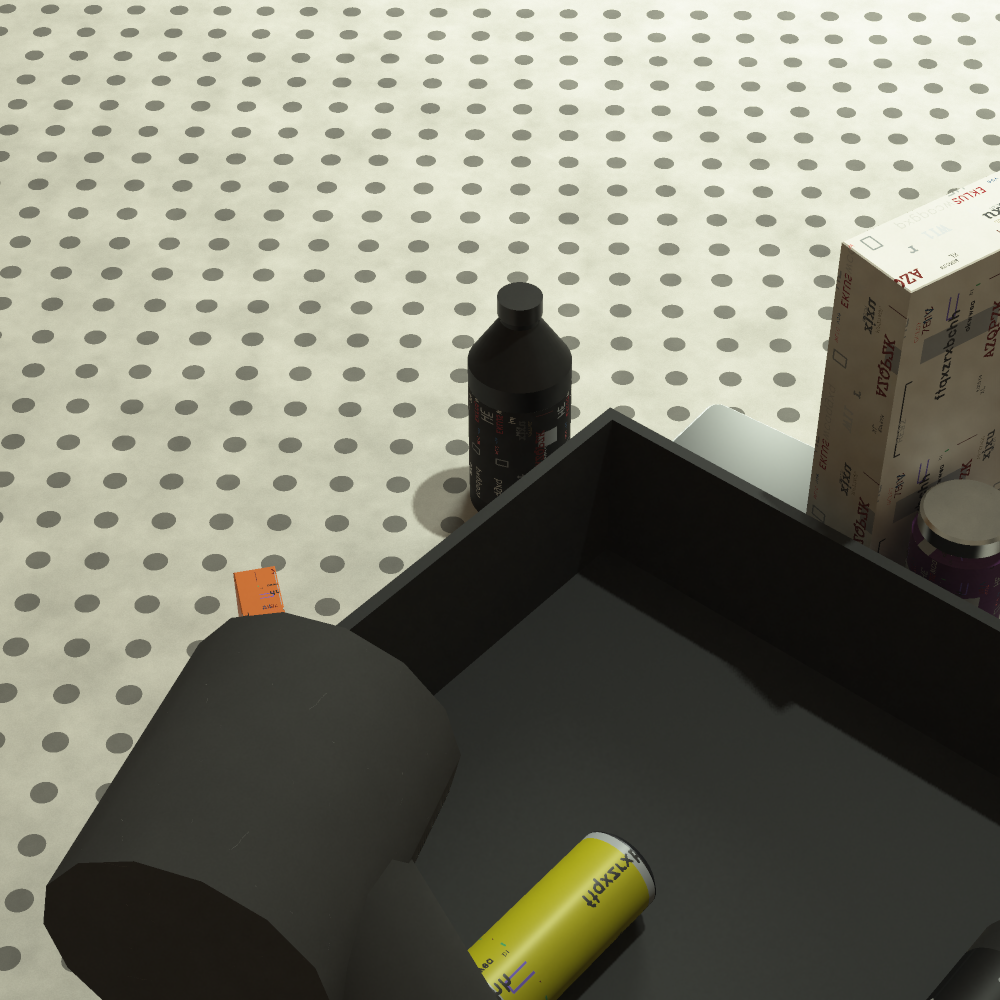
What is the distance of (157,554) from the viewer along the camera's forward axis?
1457 millimetres

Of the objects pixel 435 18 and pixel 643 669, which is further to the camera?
pixel 435 18

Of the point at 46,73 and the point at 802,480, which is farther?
the point at 46,73

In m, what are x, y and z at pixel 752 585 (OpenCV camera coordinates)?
(0.163, 0.055, 1.370)

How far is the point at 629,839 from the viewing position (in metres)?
1.275

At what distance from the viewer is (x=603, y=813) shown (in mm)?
1289

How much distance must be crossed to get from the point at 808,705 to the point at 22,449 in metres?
0.595

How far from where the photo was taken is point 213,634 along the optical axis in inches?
27.46

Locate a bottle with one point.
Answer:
(516, 394)

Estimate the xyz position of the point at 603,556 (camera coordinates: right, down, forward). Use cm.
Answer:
(7.1, 3.9, 145.0)

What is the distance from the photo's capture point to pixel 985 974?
113.5 centimetres

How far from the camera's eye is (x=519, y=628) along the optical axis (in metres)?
1.401

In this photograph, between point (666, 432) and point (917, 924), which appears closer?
point (917, 924)

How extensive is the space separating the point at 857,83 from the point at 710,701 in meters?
0.751

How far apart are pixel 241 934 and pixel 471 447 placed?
85.8cm

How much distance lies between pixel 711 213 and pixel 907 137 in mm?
208

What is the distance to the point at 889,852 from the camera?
1267mm

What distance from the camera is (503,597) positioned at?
4.499ft
